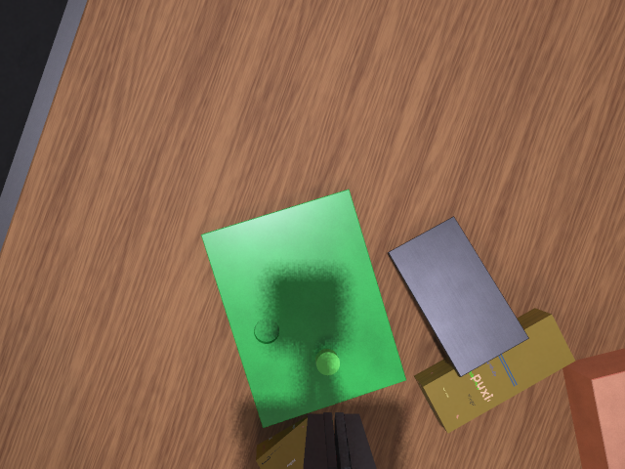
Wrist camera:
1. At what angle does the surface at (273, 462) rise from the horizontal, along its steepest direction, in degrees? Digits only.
28
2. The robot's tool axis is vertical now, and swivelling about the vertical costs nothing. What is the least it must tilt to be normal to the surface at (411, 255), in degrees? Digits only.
16
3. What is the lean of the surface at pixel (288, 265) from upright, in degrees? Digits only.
90
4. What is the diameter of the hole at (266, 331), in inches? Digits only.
0.7
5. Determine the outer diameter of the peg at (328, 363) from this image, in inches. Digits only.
0.6
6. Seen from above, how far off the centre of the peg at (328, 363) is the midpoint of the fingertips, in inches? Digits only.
2.1
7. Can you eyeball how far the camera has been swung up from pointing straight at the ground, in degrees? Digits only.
5
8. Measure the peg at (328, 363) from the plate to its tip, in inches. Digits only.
0.4
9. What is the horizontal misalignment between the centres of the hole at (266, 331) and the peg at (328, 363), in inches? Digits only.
1.8
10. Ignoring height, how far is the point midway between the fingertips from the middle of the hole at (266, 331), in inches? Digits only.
1.3
